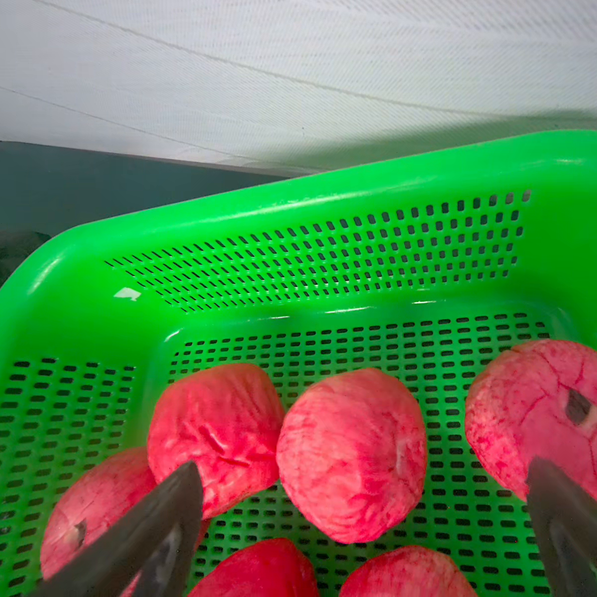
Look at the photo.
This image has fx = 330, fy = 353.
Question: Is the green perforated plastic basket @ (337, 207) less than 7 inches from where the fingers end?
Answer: yes

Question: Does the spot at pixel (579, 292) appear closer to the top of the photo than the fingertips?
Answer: yes

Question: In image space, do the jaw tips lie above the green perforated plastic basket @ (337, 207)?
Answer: no

